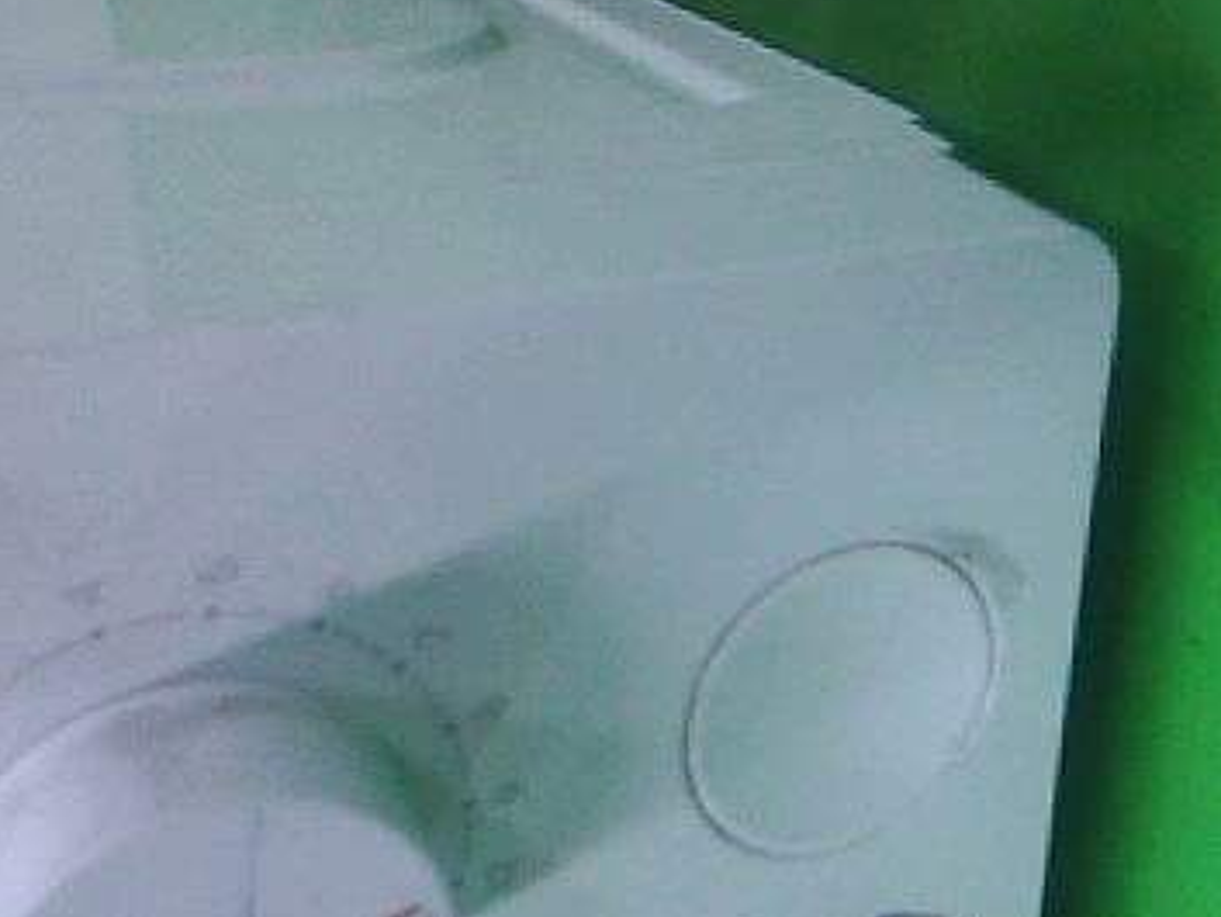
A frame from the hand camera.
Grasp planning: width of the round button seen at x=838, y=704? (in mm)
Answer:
34 millimeters, roughly.
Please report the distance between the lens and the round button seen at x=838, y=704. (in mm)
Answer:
The depth is 166 millimeters.
